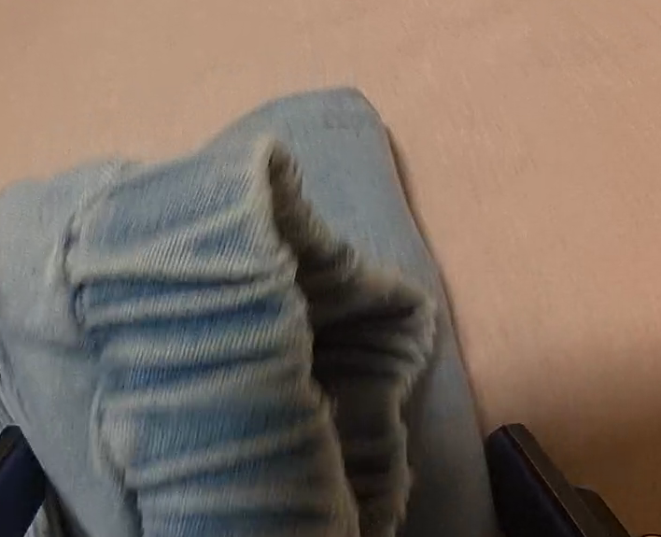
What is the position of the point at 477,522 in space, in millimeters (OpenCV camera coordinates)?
(27, 45, 94)

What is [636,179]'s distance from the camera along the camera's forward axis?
116 mm

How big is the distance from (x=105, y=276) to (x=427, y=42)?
0.13 metres

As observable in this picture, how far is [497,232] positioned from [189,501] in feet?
0.29

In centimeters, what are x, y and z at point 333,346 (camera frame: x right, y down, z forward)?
(0.1, 1.3, 9.3)

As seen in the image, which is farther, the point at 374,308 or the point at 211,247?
the point at 374,308

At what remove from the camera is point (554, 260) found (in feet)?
0.38

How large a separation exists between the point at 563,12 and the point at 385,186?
80 millimetres

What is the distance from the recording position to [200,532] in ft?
0.21

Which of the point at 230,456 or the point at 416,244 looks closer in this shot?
the point at 230,456

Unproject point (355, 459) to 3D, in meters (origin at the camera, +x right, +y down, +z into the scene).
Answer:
(0.004, 0.031, 0.090)

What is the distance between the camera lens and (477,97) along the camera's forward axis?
144 mm

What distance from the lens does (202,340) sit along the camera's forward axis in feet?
0.22

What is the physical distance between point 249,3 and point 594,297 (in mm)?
175

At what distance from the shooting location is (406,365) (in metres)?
0.10

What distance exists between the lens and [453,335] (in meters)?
0.12

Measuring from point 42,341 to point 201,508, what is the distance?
3.4cm

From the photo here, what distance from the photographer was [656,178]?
0.373 feet

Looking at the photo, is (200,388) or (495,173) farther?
(495,173)

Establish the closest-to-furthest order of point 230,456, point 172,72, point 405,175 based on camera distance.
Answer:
1. point 230,456
2. point 405,175
3. point 172,72

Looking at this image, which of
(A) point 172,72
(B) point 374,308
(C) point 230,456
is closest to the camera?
(C) point 230,456

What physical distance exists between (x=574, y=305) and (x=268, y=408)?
7.3cm

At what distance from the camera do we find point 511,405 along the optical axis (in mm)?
107
